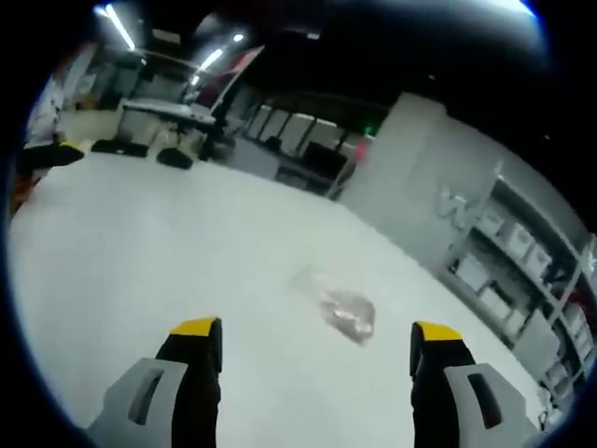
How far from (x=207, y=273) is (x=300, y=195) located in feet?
2.00

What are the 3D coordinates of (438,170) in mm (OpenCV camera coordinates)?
(1749, -840, 2193)

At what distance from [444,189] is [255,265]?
273.4 centimetres

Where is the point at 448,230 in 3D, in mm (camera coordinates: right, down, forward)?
(1790, -26, 2126)

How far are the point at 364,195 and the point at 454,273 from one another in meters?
1.62

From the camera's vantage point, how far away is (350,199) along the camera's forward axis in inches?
111.79

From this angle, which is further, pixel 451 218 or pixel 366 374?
pixel 451 218

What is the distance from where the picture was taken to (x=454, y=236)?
2069mm

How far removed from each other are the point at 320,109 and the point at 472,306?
434.6cm

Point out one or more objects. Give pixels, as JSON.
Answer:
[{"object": "white desk", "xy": [112, 252]}, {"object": "clear resealable bag", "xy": [338, 311]}]

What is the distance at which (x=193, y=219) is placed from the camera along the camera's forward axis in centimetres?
25.8

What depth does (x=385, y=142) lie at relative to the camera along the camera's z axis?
2.51m

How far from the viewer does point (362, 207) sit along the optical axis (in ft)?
8.98

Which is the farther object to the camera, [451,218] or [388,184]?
[388,184]

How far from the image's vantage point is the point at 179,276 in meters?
0.16

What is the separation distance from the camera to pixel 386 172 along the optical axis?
2520mm

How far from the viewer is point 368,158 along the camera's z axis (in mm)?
2667

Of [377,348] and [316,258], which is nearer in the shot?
[377,348]
